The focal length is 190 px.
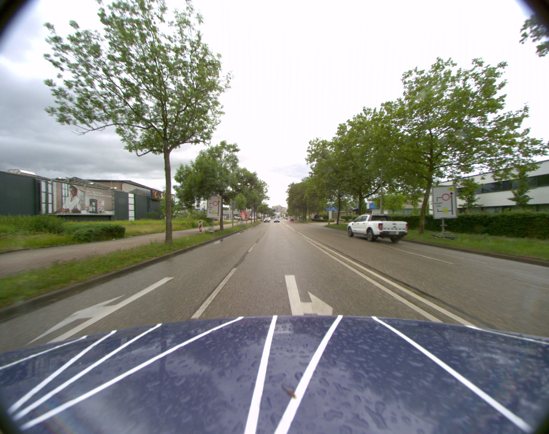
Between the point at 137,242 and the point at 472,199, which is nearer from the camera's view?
the point at 137,242

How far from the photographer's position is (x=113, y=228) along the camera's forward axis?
12978 millimetres

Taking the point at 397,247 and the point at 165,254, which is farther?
the point at 397,247

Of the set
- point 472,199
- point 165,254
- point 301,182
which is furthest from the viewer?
point 301,182

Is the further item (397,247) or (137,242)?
(137,242)

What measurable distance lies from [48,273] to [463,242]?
58.2 feet

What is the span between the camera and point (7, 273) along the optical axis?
5.75 meters

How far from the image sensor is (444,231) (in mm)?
17409

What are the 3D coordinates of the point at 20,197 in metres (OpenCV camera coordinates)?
(-21.80, -1.82, 16.50)

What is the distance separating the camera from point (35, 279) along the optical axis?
4650 millimetres

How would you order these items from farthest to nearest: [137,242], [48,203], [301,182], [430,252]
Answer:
[301,182] → [48,203] → [137,242] → [430,252]

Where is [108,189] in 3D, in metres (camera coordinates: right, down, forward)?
(-21.97, -3.84, 25.29)

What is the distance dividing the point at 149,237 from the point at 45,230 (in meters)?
5.62

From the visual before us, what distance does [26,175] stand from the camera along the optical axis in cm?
1697

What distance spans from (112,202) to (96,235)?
57.6 feet

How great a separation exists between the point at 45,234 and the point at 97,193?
16037 mm

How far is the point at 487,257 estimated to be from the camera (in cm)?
835

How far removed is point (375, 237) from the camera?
11886mm

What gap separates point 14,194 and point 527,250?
1333 inches

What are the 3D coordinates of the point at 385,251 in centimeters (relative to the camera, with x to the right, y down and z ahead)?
(547, 160, 958)

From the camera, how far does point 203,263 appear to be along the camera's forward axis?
7455mm

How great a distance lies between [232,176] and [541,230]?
21063 millimetres

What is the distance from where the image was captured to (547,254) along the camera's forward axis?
7.31 m
